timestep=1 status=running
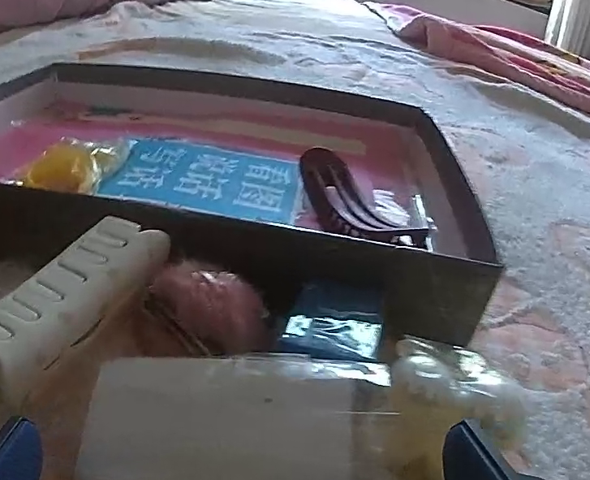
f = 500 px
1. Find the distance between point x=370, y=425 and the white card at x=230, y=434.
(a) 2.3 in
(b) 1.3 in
(b)
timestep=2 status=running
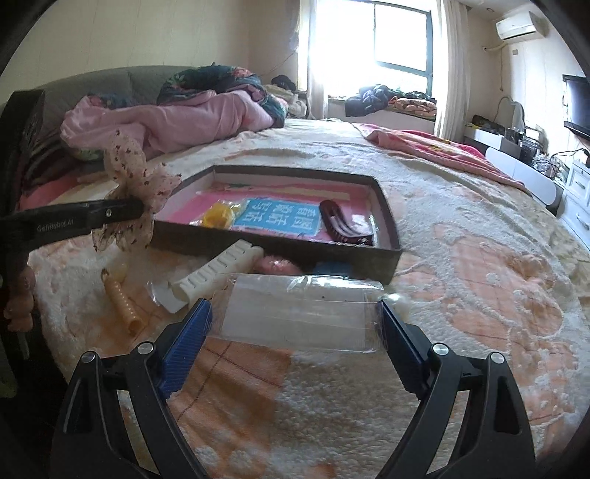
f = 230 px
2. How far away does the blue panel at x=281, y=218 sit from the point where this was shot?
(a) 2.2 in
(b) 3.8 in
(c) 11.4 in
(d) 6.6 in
(c)
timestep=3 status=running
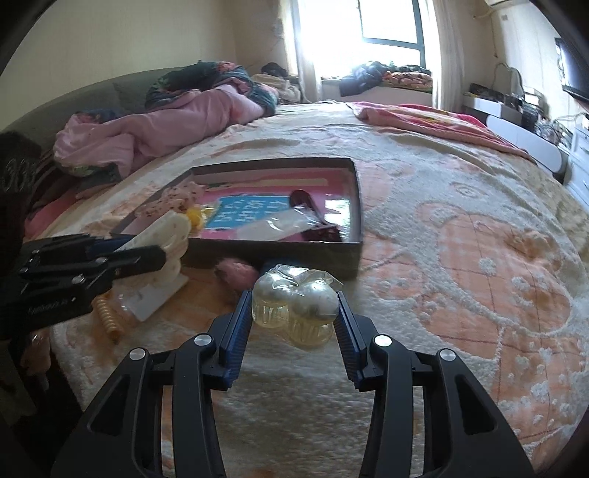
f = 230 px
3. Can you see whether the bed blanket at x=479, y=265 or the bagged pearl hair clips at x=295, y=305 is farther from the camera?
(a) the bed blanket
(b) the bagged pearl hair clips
(a)
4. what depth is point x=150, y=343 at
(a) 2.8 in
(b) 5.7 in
(b)
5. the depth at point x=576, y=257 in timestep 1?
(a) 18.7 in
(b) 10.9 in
(b)
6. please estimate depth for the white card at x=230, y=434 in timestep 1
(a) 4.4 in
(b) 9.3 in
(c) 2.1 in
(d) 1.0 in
(a)
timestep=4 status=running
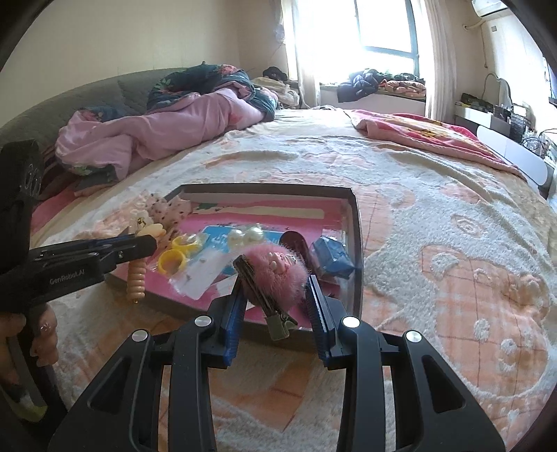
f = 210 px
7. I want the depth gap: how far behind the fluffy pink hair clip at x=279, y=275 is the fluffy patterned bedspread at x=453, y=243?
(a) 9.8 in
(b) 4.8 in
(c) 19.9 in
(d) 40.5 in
(b)
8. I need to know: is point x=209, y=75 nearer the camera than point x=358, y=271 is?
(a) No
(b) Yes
(a)
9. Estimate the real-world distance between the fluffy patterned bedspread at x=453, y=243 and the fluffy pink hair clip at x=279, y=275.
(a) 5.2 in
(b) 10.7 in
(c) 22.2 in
(b)
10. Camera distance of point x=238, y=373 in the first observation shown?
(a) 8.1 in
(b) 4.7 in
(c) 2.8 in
(b)
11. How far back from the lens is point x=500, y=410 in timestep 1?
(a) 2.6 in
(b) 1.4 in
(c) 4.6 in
(c)
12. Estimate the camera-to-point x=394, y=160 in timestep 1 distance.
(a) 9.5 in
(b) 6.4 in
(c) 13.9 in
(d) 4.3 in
(c)
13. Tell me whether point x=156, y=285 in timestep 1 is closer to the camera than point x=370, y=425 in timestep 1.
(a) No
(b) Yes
(a)
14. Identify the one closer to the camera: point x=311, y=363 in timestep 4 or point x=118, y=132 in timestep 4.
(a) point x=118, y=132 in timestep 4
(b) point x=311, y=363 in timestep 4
(b)
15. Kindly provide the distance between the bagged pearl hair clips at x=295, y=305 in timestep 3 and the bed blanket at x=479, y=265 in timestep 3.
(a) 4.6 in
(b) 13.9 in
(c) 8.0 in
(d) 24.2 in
(c)
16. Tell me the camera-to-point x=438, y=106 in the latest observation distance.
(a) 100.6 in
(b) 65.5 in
(b)
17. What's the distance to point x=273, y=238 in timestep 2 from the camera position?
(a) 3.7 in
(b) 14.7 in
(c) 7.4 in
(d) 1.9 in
(c)
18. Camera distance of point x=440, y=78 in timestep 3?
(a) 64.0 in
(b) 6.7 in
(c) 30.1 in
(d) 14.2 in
(a)
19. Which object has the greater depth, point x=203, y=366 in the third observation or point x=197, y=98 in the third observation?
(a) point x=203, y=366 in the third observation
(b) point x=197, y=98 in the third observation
(b)
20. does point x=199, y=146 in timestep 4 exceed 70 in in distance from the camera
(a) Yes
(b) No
(b)
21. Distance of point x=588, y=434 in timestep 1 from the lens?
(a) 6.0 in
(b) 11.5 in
(a)
